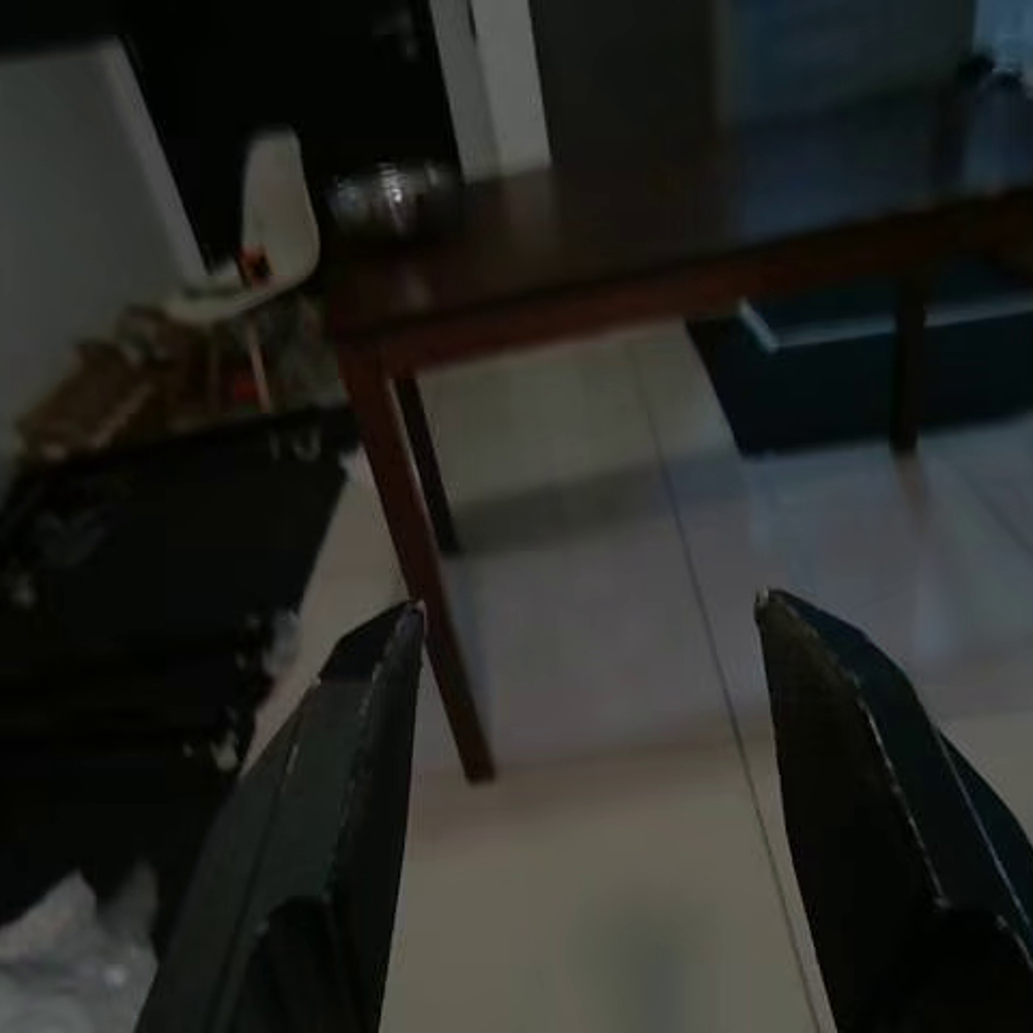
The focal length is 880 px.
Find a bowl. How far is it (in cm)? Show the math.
Pixel: (392, 203)
Edges: (328, 201), (459, 201)
Size in the image = 459 - 328 = 131 px
Actual size: about 15.1 cm
Depth = focal length * actual size / size in the image = 880 * 15.1 / 131 = 101.4 cm
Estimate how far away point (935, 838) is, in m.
0.070
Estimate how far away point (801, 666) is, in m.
0.095
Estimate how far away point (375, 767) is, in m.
0.080
